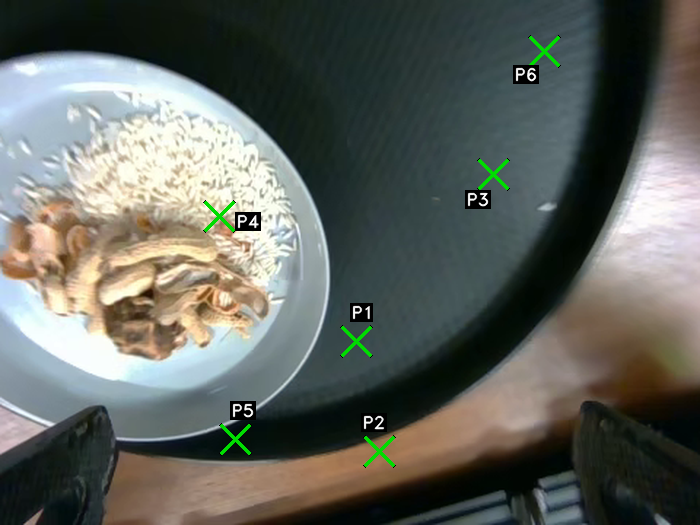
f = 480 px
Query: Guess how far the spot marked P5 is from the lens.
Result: About 10 inches
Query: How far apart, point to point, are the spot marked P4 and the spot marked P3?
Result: About 5 inches
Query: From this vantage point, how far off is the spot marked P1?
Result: About 10 inches
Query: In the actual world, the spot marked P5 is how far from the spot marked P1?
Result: About 3 inches
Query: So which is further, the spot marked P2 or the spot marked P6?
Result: The spot marked P2
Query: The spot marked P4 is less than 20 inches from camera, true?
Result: Yes
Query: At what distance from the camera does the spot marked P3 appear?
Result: About 9 inches
